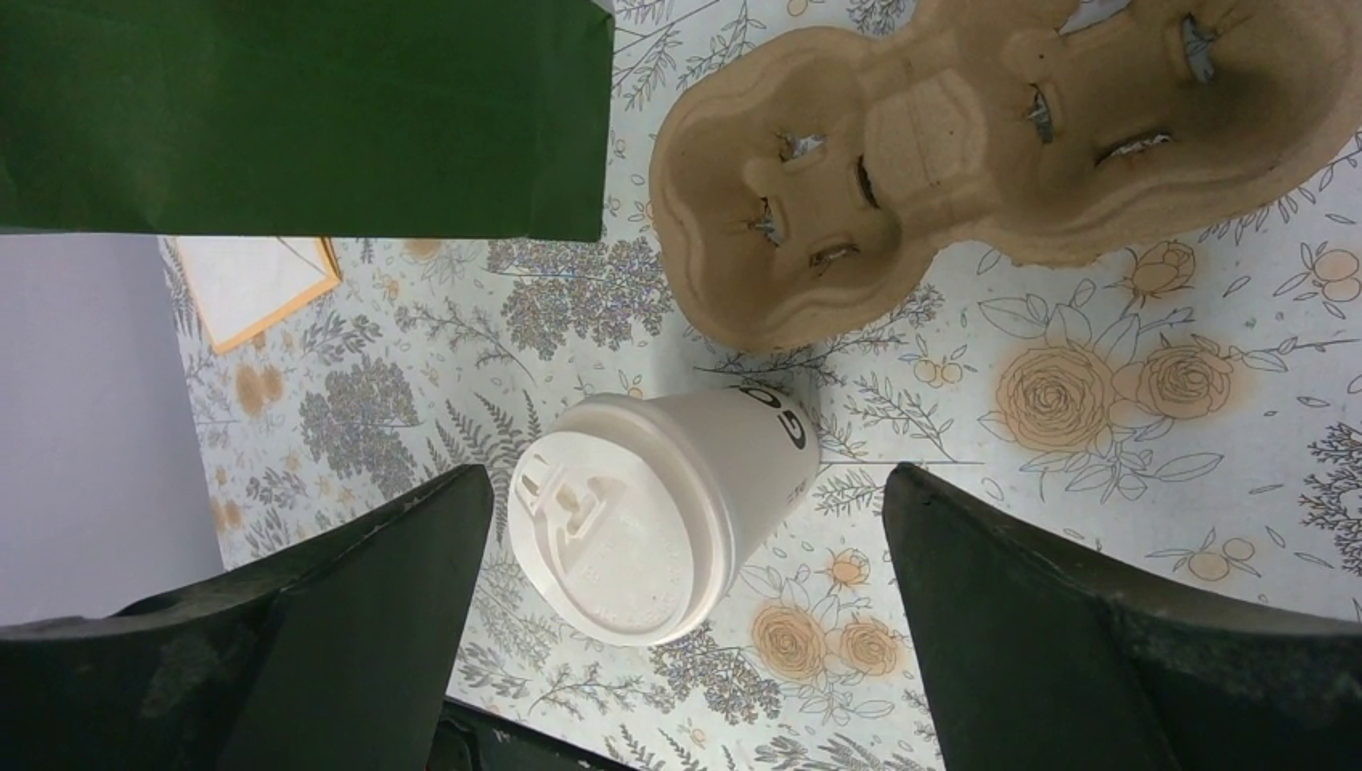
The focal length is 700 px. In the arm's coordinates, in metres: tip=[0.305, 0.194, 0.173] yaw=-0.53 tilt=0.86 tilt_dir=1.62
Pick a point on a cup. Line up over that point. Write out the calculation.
Cup: pixel (659, 482)
Where the gripper would land: (908, 371)
Error right in the picture ≈ -0.039 m
Error up in the picture ≈ -0.021 m
Picture right, in the arm's axes = (cos(yaw), sin(yaw)) = (cos(-0.53), sin(-0.53)) = (0.863, -0.506)
Picture up, in the arm's axes = (-sin(yaw), cos(yaw)) = (0.506, 0.863)
Move = error right * picture right + error up * picture up = -0.039 * (0.863, -0.506) + (-0.021) * (0.506, 0.863) = (-0.044, 0.002) m
Goal = tip + move = (0.305, 0.194) + (-0.044, 0.002) = (0.261, 0.196) m
Length of the move = sqrt((-0.044)^2 + 0.002^2) = 0.044 m
Lined up to begin with (within 0.02 m)? 0.044 >= 0.02, so no
